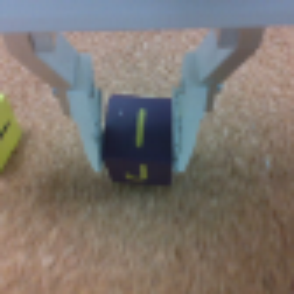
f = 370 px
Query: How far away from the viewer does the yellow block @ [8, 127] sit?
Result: The camera is 216 mm from the yellow block @ [8, 127].
